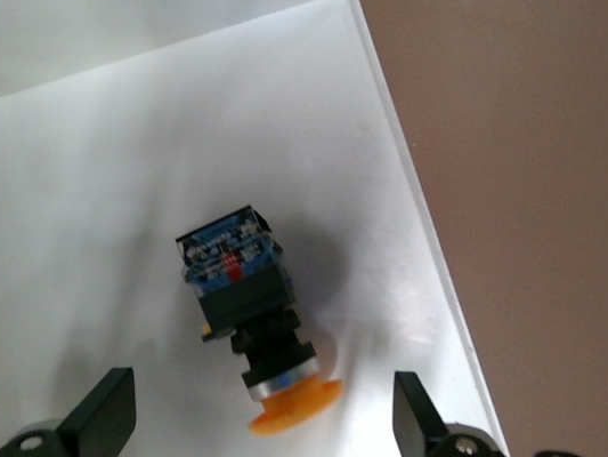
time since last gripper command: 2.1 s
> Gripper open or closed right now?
The gripper is open.
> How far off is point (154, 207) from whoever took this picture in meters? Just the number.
0.200
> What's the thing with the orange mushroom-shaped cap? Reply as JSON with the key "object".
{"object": "push button switch"}
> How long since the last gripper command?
2.1 s
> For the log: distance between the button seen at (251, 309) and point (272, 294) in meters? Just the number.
0.009
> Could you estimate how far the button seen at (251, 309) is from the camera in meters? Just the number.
0.164
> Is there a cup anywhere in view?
No, no cup.
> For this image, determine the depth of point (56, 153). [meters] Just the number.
0.206
